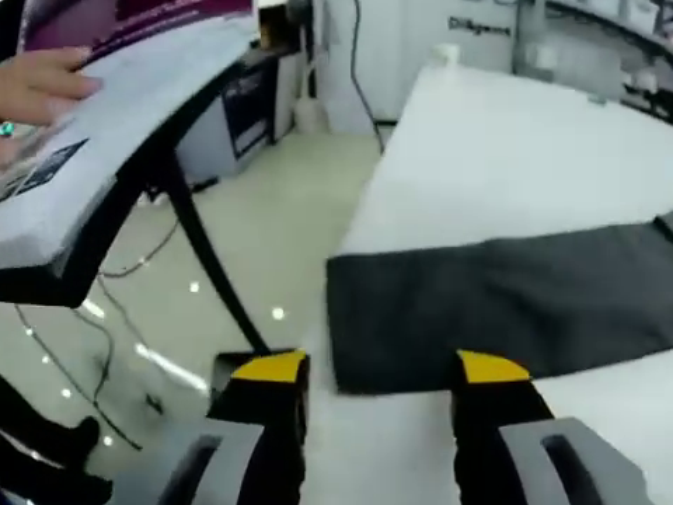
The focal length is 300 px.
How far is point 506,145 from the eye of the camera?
1.035 feet

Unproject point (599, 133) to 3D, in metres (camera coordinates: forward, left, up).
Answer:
(0.352, -0.470, 0.208)

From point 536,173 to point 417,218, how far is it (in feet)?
0.538

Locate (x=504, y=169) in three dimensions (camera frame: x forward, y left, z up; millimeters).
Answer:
(271, -176, 87)

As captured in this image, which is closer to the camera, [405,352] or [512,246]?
[405,352]

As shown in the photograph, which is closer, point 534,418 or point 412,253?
point 534,418

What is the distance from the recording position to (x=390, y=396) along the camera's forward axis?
5.19 inches

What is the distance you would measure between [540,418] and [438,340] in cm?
9.0

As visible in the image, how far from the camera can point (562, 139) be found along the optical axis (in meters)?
0.327

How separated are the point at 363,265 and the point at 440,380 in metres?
0.088

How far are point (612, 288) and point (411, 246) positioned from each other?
154 mm

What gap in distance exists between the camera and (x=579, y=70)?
1115 mm

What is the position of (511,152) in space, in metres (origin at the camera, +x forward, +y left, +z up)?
(0.298, -0.206, 0.118)

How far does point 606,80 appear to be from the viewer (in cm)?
105.7

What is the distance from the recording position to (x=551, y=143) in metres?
0.315

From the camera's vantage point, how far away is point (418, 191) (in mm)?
253

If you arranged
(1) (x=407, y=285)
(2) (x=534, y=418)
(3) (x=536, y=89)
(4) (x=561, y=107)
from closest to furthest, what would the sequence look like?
(2) (x=534, y=418) < (1) (x=407, y=285) < (4) (x=561, y=107) < (3) (x=536, y=89)

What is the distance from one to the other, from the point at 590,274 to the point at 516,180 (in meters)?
0.135

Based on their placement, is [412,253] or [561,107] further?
[561,107]

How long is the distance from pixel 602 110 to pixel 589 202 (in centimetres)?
60.8

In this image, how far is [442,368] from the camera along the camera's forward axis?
13.7 cm

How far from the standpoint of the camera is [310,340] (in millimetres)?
161

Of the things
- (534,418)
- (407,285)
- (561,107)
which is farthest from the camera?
(561,107)
